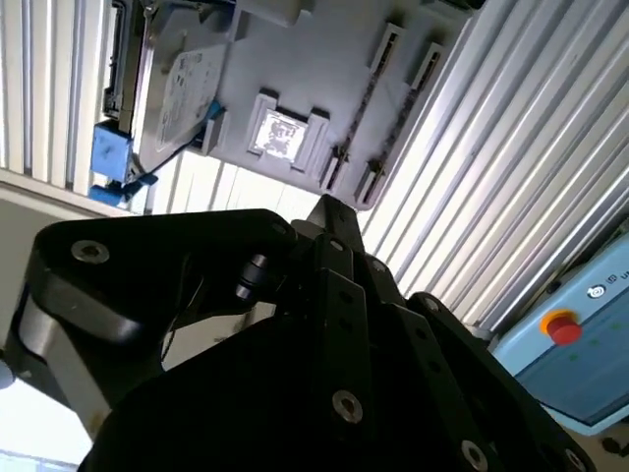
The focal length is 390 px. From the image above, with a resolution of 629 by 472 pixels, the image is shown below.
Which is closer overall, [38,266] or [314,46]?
[38,266]

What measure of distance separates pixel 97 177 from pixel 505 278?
444 mm

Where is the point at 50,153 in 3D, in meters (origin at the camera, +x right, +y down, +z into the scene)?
(-0.252, -0.078, 0.369)

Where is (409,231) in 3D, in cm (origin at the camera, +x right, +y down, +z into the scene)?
(9.9, -0.4, 40.3)

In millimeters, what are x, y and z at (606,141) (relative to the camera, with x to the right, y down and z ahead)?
(268, -86, 351)

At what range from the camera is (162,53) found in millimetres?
196

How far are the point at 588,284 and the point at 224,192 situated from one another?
0.373 meters

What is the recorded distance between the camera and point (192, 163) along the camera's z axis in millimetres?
371

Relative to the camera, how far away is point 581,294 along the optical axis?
0.390 meters

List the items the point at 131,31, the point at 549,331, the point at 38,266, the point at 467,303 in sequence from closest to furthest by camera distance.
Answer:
the point at 38,266 → the point at 131,31 → the point at 549,331 → the point at 467,303

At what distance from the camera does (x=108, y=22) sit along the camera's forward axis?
1.026 feet

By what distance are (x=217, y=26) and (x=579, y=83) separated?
0.980ft

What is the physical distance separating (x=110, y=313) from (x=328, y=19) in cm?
29.9

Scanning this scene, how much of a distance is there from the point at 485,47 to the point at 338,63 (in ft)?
0.395

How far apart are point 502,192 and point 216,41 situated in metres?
0.291

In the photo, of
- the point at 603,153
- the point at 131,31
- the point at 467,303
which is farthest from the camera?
the point at 467,303

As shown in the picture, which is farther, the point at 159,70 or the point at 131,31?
the point at 159,70

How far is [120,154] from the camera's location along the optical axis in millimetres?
203

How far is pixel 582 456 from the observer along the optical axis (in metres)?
0.080

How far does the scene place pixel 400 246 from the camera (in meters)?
0.413

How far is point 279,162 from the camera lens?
35.5 centimetres

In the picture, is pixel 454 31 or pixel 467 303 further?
pixel 467 303

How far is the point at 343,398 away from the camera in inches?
2.52
